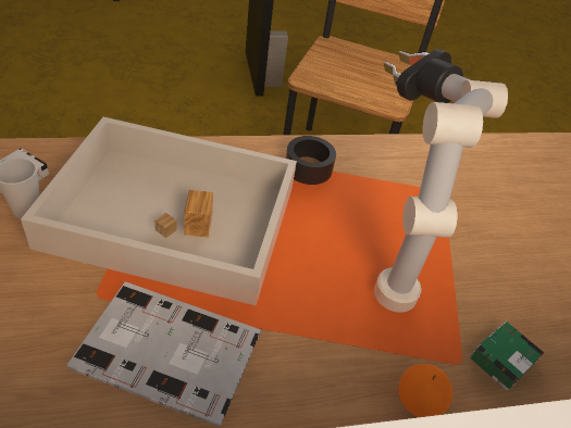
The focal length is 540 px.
Input: the block at <165, 225> or the book at <168, 352> nearer to camera
[A] the block
[B] the book
Output: B
Input: the spot at <157, 197> or the spot at <212, 388> nearer to camera
[A] the spot at <212, 388>
[B] the spot at <157, 197>
Output: A
Input: the spot at <471, 399> or the spot at <45, 178> nearer to camera
[A] the spot at <45, 178>
[B] the spot at <471, 399>
Output: B
Input: the box at <506, 355> or the spot at <560, 252> nearer to camera
[A] the spot at <560, 252>
[B] the box at <506, 355>
Output: B
Input: the spot at <216, 327> or the spot at <138, 184> nearer to camera
[A] the spot at <138, 184>
[B] the spot at <216, 327>
Output: B
Input: Estimate the distance that separates the box at <506, 355> and the block at <165, 225>.
[A] 891 mm
[B] 605 mm
Output: B
Input: I want to know how far the book at <168, 352> is from the spot at <138, 184>.
[A] 384 mm
[B] 272 mm
[C] 137 mm
[D] 193 mm
Output: A
Input: Between the spot at <216, 327> and the spot at <471, 399>, what's the distance?
[A] 1694 mm
[B] 406 mm
[C] 829 mm
Output: B
